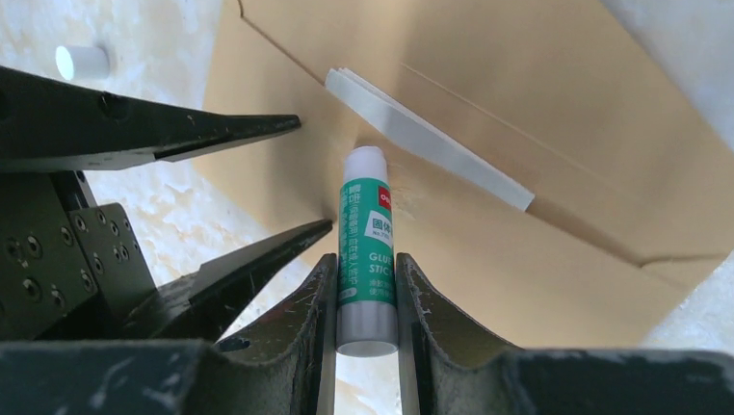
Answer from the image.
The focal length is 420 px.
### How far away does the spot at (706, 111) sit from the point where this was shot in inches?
4.4 inches.

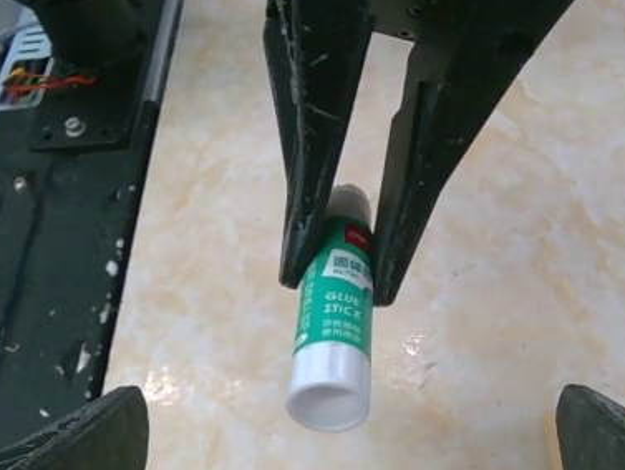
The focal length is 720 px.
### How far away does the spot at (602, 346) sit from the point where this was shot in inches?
14.0 inches.

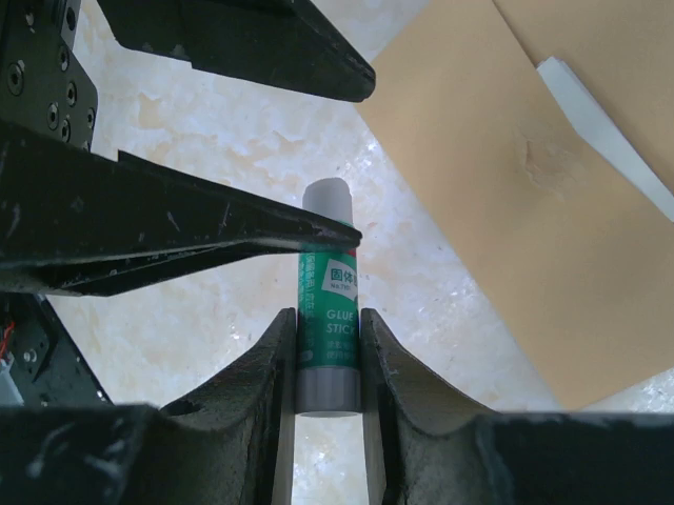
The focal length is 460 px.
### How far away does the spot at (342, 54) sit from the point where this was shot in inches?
5.0 inches.

